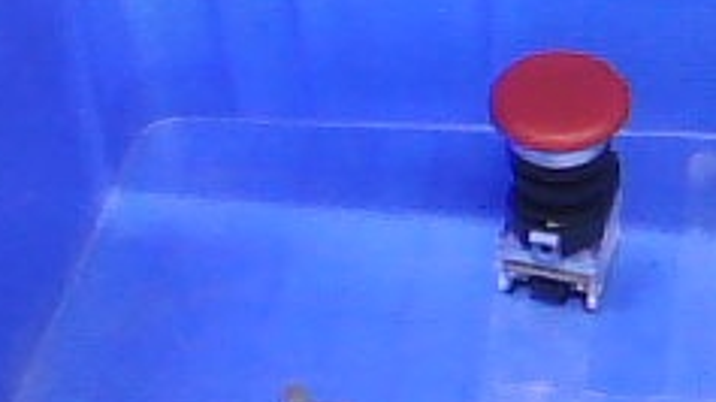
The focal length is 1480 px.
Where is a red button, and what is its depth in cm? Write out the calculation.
Location: (554, 98)
Edge pixels: (493, 102), (629, 102)
Span in pixels = 629 − 493 = 136 px
True span ≈ 3.7 cm
Depth = focal length × true span / span in pixels = 1480 × 3.7 / 136 = 40.3 cm
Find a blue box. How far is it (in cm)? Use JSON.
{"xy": [92, 143], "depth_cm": 50.9}
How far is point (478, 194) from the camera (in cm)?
49.1
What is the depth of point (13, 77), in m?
0.449
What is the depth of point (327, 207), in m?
0.497
